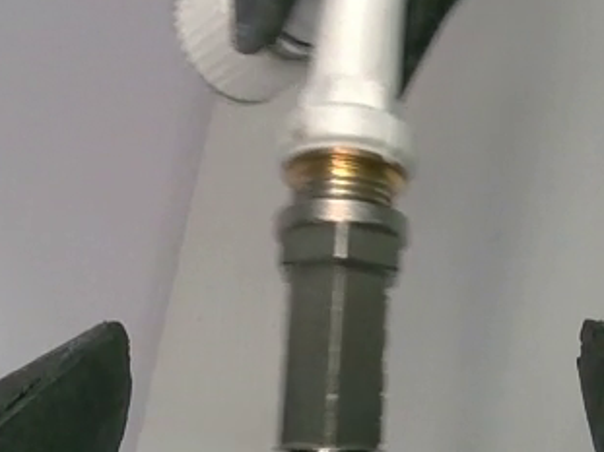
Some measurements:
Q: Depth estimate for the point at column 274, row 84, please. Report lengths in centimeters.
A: 19.4 centimeters
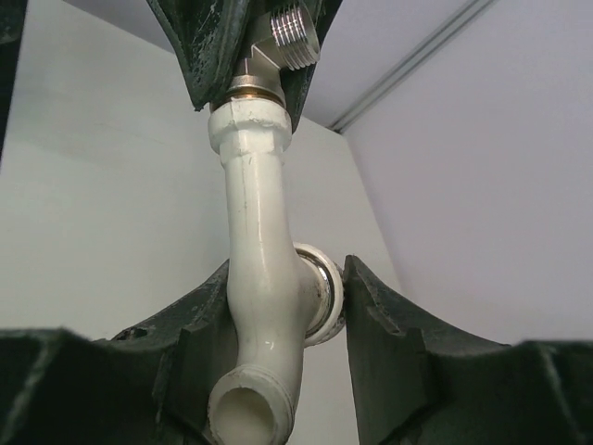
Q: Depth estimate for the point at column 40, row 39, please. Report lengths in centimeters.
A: 47.3 centimeters
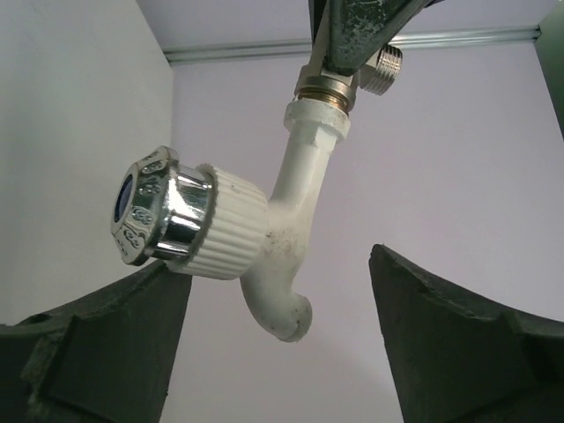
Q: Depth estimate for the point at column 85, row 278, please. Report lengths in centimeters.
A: 45.2 centimeters
